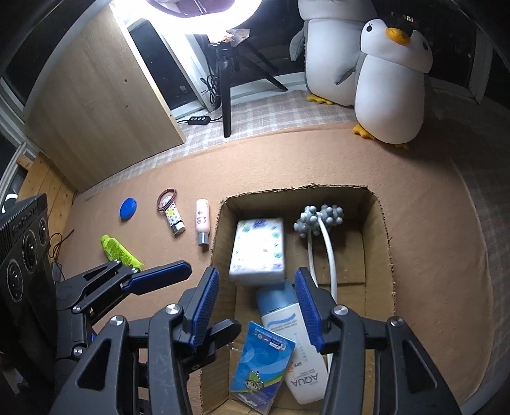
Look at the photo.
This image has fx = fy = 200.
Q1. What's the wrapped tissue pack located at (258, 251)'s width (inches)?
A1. From the image, the width of the wrapped tissue pack located at (258, 251) is estimated at 2.2in.

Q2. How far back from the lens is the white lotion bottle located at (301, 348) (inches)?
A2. Relative to the camera, the white lotion bottle located at (301, 348) sits at a depth of 6.2in.

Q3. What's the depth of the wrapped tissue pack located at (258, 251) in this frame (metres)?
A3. From the lens, the wrapped tissue pack located at (258, 251) is about 0.208m away.

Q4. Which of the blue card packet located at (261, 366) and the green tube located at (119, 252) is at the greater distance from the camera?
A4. When the blue card packet located at (261, 366) and the green tube located at (119, 252) are compared by camera distance, the farther is the green tube.

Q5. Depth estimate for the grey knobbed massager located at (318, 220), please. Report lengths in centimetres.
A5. In this image, the depth of the grey knobbed massager located at (318, 220) is roughly 18.7cm.

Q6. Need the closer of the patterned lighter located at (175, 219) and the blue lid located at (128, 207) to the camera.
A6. For the patterned lighter located at (175, 219) versus the blue lid located at (128, 207), closer to the camera is the patterned lighter.

